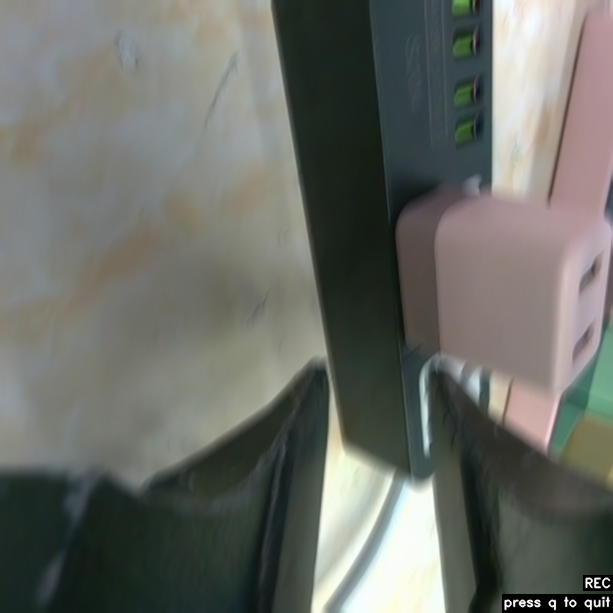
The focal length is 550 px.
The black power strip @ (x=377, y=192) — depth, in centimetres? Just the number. 13.4
